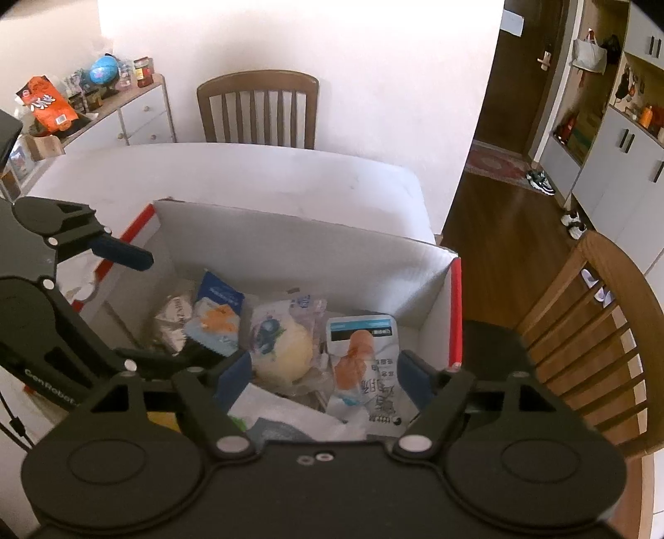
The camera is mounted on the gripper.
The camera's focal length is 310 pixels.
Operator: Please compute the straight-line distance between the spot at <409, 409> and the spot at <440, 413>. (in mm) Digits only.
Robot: 203
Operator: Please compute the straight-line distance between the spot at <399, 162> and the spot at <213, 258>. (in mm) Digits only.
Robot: 1090
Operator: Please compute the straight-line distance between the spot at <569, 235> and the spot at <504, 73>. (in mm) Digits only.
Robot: 1452
